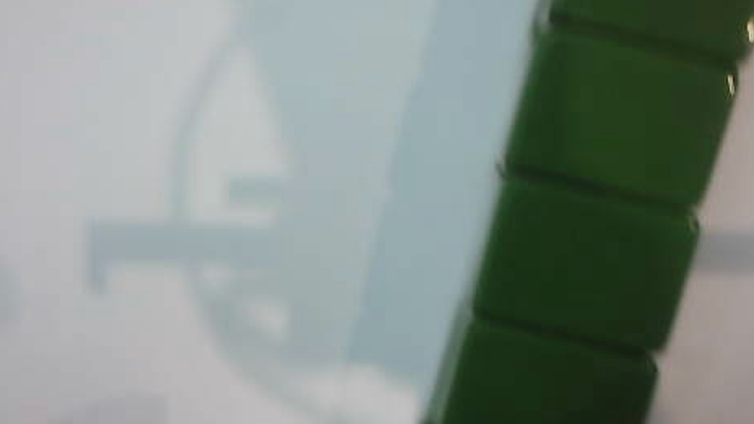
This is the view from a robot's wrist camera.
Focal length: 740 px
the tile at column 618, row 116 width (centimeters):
2.9
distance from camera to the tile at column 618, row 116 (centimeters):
15.6
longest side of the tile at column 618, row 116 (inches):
1.7
